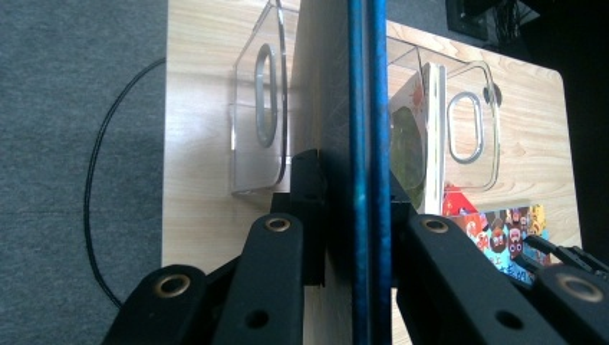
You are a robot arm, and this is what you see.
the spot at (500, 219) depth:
50.8 centimeters
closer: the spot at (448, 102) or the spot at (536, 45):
The spot at (448, 102)
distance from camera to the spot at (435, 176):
30.0 centimeters
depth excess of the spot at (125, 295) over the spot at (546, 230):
24.4 centimeters
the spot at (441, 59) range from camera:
33.2 centimeters
